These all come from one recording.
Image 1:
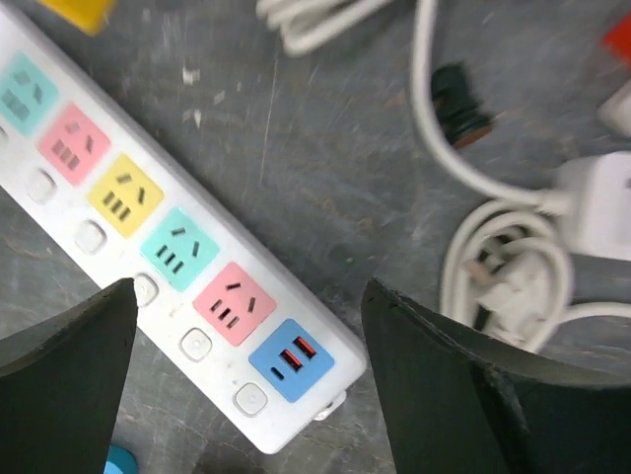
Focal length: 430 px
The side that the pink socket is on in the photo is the left.
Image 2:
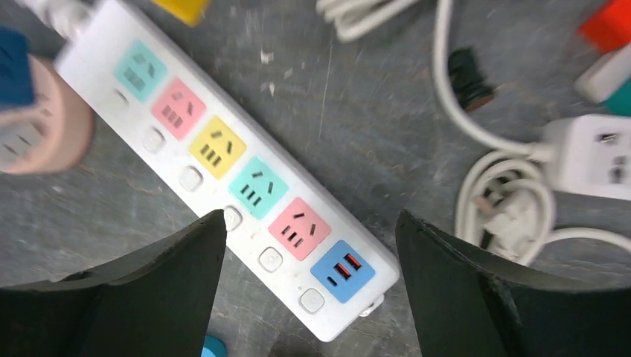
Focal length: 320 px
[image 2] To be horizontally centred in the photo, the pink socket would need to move right.
